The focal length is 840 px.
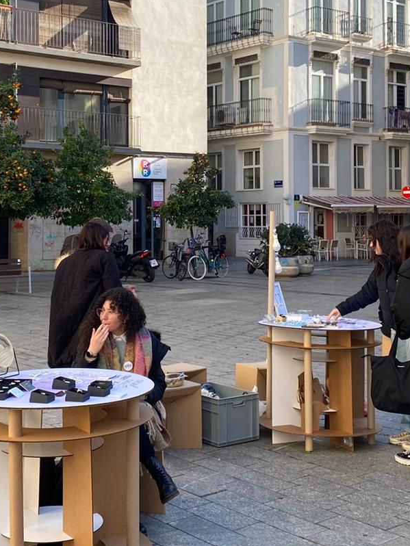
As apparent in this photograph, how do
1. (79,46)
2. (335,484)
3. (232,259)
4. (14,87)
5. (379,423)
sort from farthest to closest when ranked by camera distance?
1. (232,259)
2. (79,46)
3. (14,87)
4. (379,423)
5. (335,484)

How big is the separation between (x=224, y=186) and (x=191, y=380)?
31437mm

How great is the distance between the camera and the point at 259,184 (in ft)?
121

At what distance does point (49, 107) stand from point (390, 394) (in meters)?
24.3

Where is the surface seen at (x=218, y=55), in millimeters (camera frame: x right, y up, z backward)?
(603, 10031, -37951)

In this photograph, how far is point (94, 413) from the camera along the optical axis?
4293mm

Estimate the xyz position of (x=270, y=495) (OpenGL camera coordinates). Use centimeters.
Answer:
(43, -146, -573)

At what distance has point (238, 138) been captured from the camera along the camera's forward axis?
37649 millimetres

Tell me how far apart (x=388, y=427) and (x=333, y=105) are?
31.3 m

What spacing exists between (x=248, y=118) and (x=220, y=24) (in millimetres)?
4984

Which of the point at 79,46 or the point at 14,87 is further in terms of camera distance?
the point at 79,46

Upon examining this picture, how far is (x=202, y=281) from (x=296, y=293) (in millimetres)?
5058

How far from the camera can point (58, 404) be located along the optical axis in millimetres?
3917

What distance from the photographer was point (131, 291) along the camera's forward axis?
539cm

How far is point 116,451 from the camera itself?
4449 millimetres

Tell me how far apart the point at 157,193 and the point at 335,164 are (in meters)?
10.7

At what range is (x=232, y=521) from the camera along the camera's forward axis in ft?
17.2

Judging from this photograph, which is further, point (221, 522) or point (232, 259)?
point (232, 259)

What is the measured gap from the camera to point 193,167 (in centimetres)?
2960

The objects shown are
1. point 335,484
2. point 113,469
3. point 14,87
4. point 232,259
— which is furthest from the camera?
point 232,259

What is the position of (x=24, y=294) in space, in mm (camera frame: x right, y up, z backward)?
(-4308, -502, -20173)

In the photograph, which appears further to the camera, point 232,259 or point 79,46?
point 232,259

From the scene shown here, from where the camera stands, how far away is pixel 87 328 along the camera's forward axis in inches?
210
